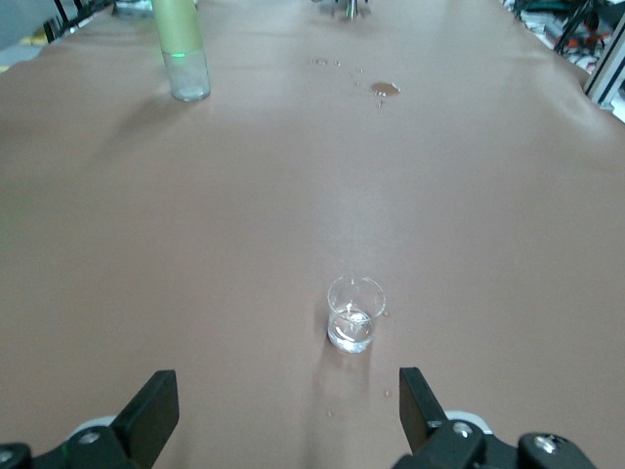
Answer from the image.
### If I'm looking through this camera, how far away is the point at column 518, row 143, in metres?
0.617 metres

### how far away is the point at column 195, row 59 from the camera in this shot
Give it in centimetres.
65.6 centimetres

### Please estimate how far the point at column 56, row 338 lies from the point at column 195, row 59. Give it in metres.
0.505 metres

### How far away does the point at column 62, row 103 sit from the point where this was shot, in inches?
27.0 inches

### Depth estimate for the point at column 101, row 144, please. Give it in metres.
0.593 metres

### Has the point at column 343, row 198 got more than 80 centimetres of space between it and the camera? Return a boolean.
False

